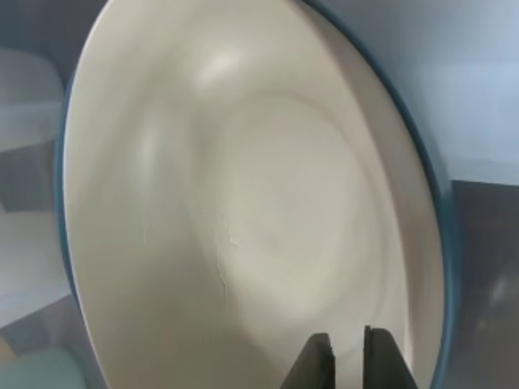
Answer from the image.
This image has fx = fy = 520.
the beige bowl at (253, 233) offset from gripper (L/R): left 0.040m
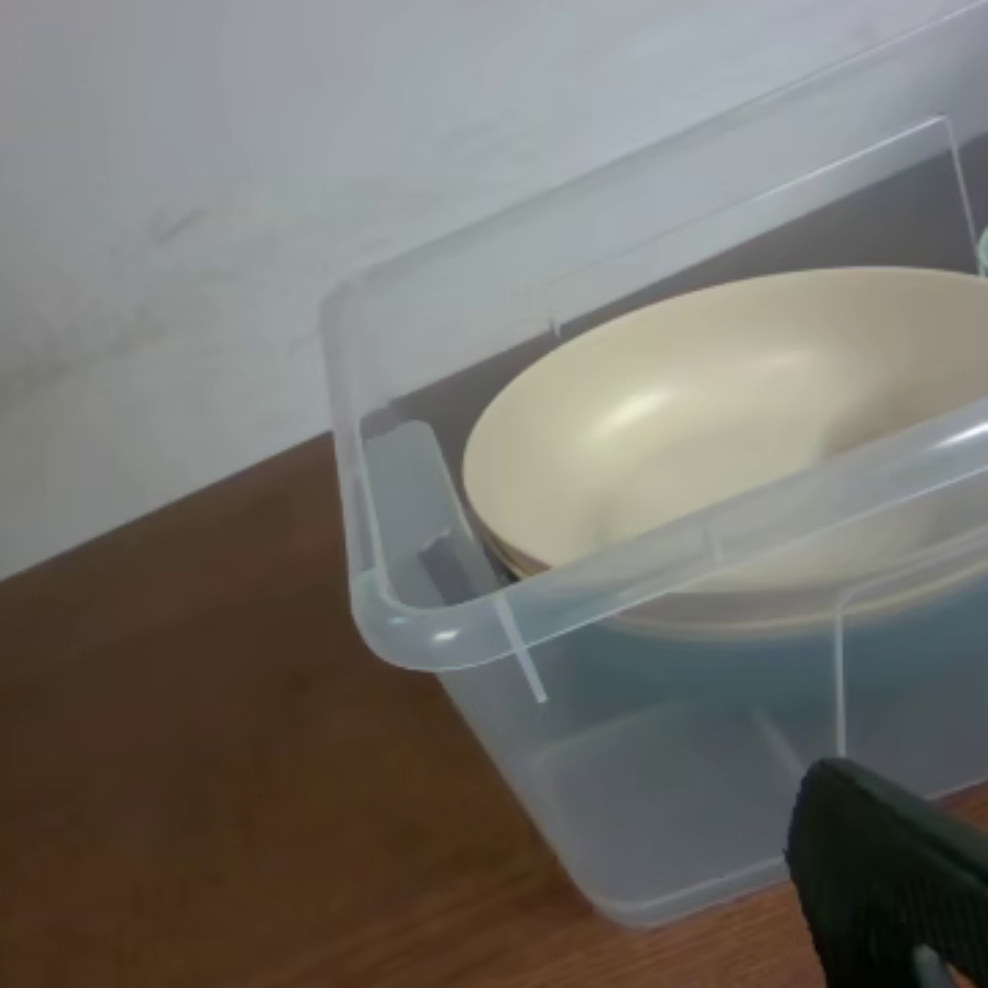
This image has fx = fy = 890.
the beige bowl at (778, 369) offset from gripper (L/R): right 0.171m
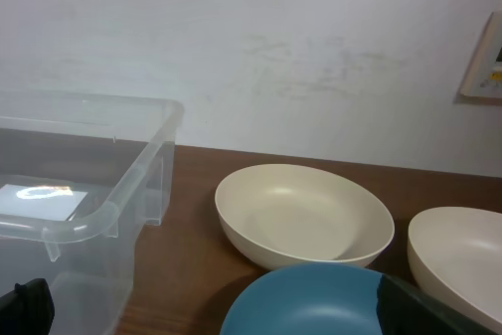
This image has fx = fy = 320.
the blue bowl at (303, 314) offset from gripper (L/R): right 0.084m
